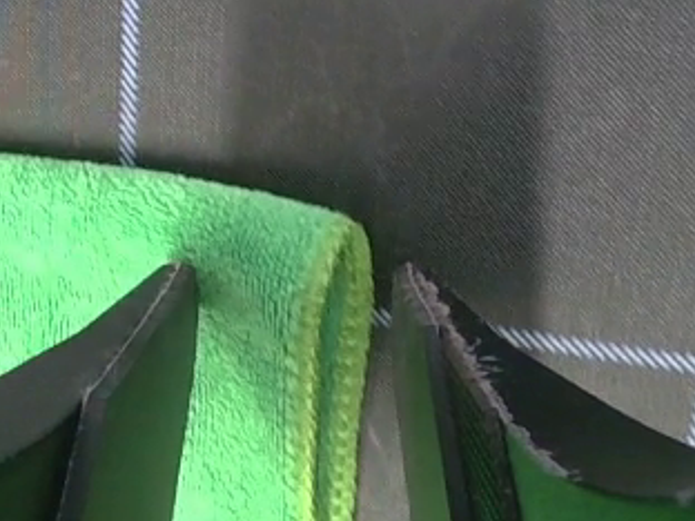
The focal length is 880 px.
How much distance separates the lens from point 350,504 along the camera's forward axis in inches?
6.59

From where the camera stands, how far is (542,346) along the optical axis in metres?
0.152

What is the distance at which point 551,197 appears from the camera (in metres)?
0.145

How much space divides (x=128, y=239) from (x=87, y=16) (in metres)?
0.041

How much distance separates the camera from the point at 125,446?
9.2cm

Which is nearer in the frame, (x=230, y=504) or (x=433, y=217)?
(x=433, y=217)

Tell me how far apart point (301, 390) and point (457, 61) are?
0.063 metres

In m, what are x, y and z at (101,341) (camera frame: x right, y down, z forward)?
(-0.029, 0.010, 0.104)

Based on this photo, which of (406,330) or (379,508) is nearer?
(406,330)

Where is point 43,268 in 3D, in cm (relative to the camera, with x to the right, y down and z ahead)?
(-5.7, 0.1, 16.2)

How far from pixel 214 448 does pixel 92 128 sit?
64mm

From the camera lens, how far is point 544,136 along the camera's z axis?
14.2cm

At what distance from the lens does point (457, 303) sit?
0.127 m

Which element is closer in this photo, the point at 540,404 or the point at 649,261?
the point at 540,404

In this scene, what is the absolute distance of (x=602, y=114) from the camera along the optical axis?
0.456 ft

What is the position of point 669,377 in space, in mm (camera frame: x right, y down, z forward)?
(53, 19, 150)

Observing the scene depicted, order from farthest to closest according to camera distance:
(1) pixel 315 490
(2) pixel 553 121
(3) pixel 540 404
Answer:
(1) pixel 315 490
(2) pixel 553 121
(3) pixel 540 404

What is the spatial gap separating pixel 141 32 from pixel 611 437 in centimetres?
10.6

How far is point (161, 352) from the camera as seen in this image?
4.38 inches

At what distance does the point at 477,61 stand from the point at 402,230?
1.24 inches

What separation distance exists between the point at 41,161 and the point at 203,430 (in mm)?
59

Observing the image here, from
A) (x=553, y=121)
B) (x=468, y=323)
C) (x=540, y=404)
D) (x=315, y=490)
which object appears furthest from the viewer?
(x=315, y=490)

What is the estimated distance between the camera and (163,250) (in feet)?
0.509
